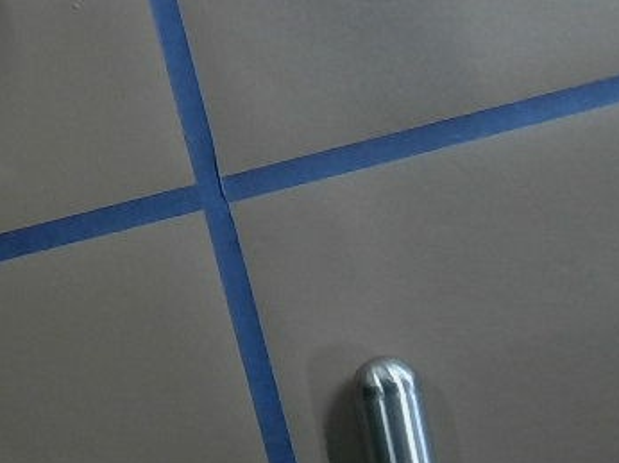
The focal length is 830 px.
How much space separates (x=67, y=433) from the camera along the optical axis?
0.292 metres

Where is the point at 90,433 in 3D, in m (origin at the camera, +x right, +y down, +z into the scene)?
(-0.079, 0.073, 0.293)

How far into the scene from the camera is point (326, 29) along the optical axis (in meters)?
0.312

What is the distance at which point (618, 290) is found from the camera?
320mm

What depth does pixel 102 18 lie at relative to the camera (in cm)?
30.2

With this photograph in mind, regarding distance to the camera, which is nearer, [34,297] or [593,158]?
[34,297]

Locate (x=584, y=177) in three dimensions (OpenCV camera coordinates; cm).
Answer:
(10.1, -2.0, 32.1)

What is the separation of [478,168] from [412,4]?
65 millimetres

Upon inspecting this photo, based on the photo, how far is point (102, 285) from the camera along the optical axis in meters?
0.296

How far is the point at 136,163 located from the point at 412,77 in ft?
0.348

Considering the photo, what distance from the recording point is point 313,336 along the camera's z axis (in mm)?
305

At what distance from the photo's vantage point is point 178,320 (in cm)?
29.9

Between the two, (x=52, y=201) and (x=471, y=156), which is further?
(x=471, y=156)

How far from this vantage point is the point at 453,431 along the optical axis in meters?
0.310

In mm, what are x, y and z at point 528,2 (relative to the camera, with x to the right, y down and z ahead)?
(80, -84, 322)

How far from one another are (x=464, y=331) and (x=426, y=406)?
0.102 ft

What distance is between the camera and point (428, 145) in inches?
12.39

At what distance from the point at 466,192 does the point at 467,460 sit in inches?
3.89

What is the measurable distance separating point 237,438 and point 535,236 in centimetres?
13.3

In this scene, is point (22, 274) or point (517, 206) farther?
point (517, 206)

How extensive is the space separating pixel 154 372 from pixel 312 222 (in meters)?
0.080
